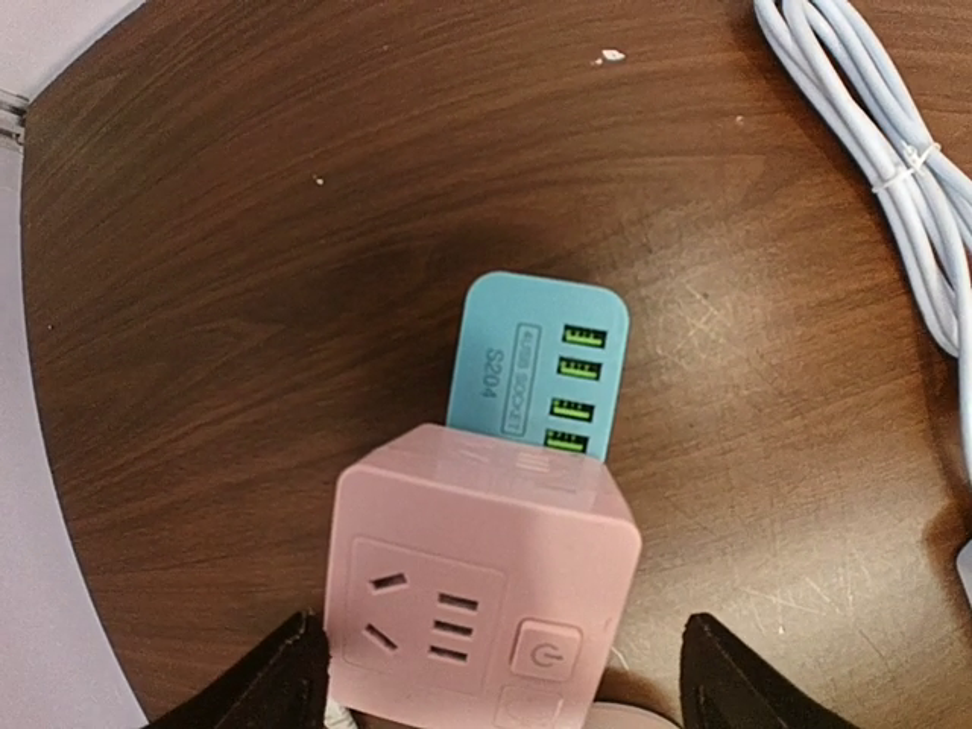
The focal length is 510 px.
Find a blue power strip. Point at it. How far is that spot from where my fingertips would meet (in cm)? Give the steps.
Where the fingertips would meet: pixel (504, 644), depth ~ 9.3 cm
Blue power strip: pixel (541, 340), depth ~ 14.9 cm
Forward = object depth - fingertip depth = 14.9 - 9.3 = 5.6 cm
Right of the fingertips ~ 1.1 cm
Down from the fingertips ~ -6.4 cm
Total distance = sqrt(forward**2 + right**2 + down**2) = sqrt(5.6**2 + 1.1**2 + (-6.4)**2) = 8.6 cm
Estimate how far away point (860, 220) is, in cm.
15.8
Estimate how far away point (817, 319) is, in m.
0.16
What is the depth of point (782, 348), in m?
0.17
